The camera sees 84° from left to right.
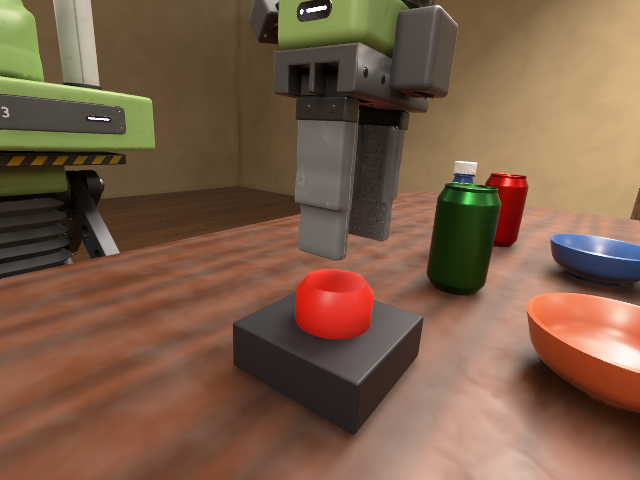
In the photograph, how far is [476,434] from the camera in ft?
0.675

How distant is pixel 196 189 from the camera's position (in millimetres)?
5638

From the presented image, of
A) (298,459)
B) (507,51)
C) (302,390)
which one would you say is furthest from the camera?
(507,51)

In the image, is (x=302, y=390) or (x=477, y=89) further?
(x=477, y=89)

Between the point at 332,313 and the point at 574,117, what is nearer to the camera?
the point at 332,313

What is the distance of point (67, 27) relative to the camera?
56.7 cm

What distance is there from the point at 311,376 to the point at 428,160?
4418 mm

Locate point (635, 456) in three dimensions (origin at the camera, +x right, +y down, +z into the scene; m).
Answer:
(0.176, 0.121, 0.197)

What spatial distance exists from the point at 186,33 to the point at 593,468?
602.5 cm

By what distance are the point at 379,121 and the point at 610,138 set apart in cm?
414.2

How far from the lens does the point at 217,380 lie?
23.8 cm

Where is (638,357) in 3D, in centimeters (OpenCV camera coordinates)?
(24.4, 9.0, 27.1)

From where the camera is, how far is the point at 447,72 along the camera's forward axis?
0.592ft

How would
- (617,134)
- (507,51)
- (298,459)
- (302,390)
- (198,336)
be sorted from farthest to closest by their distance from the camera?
(507,51) → (617,134) → (198,336) → (302,390) → (298,459)

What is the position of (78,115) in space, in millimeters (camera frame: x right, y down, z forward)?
(-308, -159, 450)

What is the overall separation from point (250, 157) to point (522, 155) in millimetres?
4076

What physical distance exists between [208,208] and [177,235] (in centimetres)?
124.0

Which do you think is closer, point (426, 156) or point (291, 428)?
point (291, 428)

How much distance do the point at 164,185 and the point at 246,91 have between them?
205.0cm

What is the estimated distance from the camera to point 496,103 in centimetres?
375.8

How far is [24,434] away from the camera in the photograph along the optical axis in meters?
0.188

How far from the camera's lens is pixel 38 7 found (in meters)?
3.647

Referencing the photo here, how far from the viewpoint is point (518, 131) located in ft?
12.111
